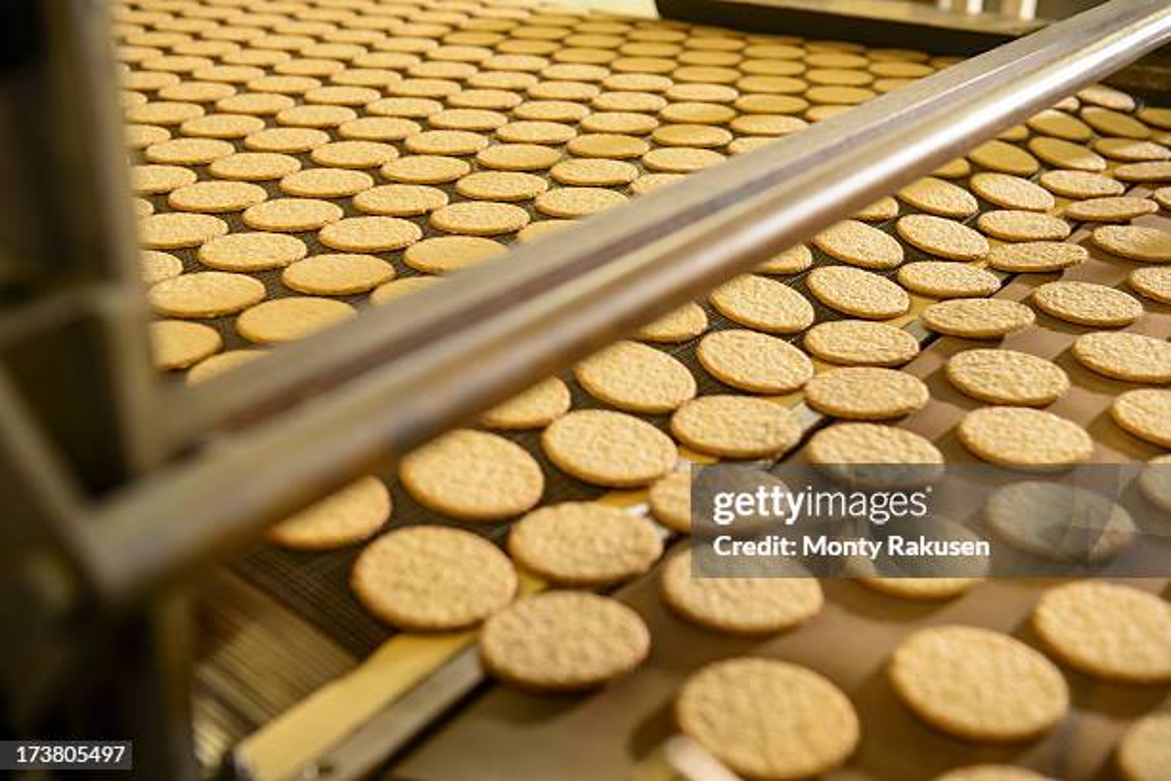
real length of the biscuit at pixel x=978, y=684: 69 millimetres.
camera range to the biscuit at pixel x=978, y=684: 627 millimetres.
